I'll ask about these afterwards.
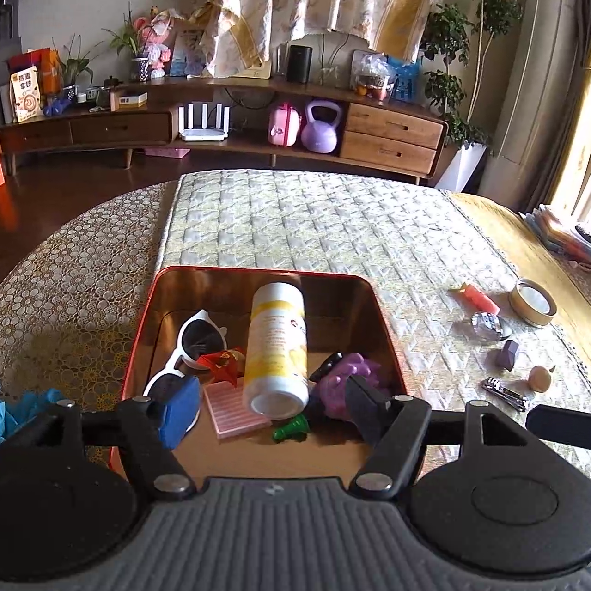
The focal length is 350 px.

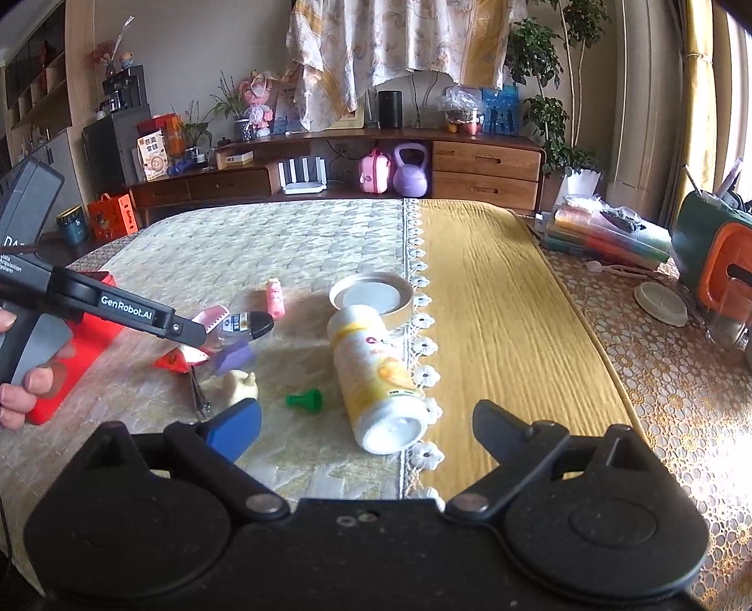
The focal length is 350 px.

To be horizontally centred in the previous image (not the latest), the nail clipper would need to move left.
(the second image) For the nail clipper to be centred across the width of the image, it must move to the right.
